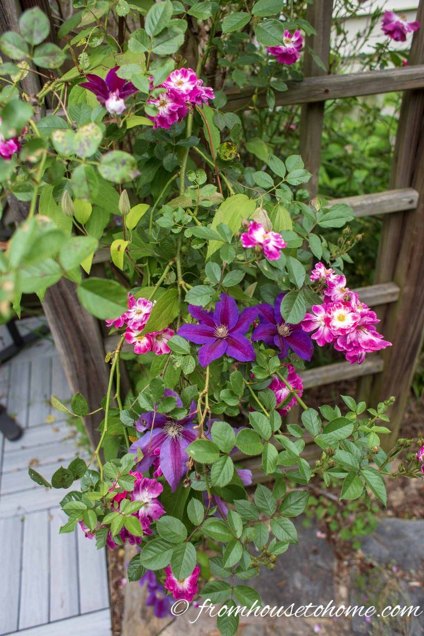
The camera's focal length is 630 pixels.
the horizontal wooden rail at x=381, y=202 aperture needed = 1.9 inches
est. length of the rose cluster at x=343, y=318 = 5.5 inches
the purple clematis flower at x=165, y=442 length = 5.4 inches
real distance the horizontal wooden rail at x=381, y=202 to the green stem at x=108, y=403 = 31.2 inches
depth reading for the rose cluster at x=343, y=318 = 33.1 inches
